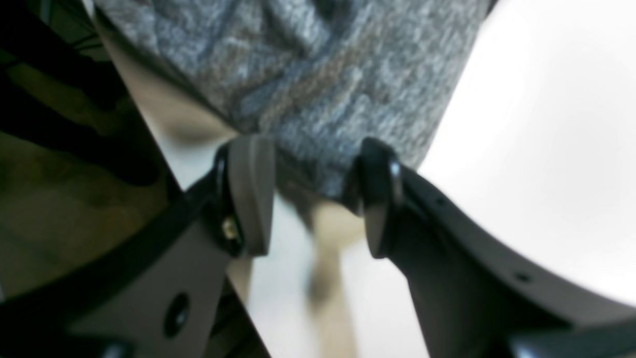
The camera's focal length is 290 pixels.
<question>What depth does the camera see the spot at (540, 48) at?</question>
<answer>0.149 m.</answer>
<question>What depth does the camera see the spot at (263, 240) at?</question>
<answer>0.090 m.</answer>
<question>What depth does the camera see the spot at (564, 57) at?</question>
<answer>0.147 m.</answer>
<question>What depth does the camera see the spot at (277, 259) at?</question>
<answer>0.149 m.</answer>
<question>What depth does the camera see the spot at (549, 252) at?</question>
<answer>0.135 m.</answer>
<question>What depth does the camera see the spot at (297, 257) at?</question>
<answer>0.148 m.</answer>
